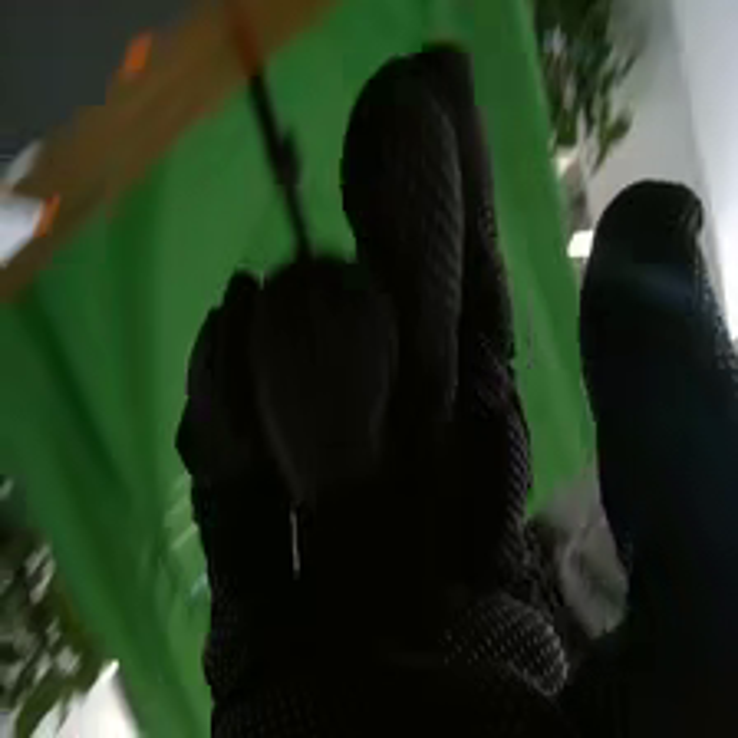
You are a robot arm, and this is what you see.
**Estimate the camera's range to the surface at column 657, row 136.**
About 2.04 m.

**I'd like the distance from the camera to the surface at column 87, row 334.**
About 1.18 m.

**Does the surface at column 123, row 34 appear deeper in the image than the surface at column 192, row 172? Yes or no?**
No.

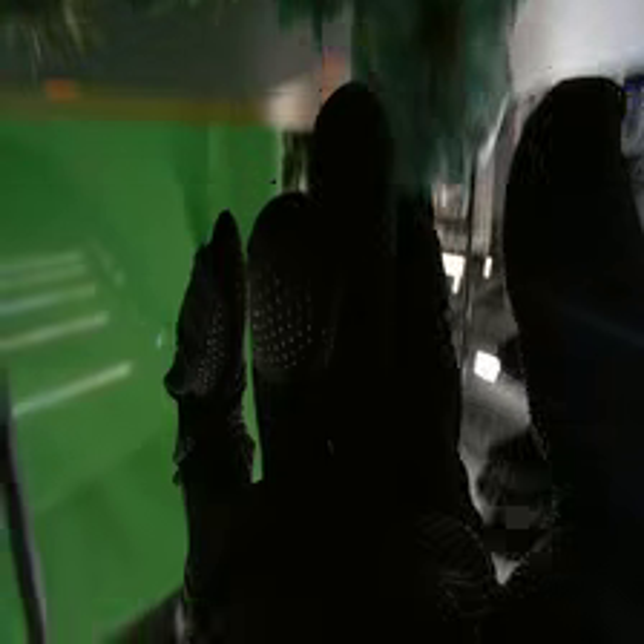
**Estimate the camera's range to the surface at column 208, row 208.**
About 1.27 m.

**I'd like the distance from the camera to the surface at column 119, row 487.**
About 1.19 m.

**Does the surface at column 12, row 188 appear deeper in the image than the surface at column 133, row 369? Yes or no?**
No.

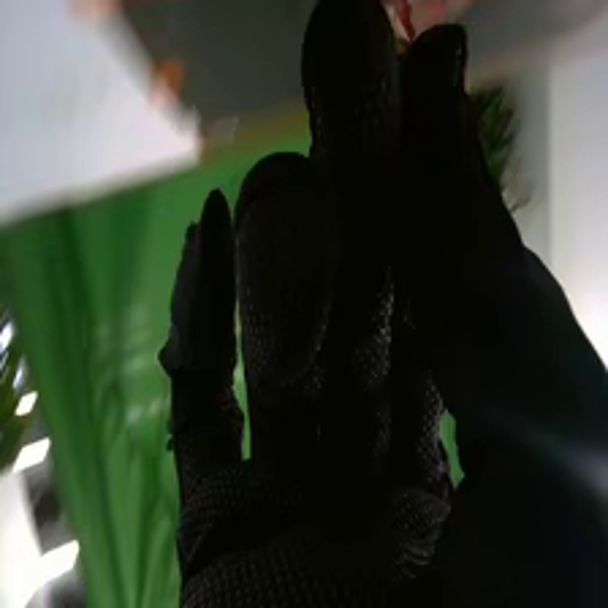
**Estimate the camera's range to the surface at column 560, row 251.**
About 2.12 m.

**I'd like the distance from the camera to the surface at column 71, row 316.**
About 1.18 m.

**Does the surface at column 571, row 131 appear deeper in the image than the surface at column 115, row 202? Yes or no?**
Yes.

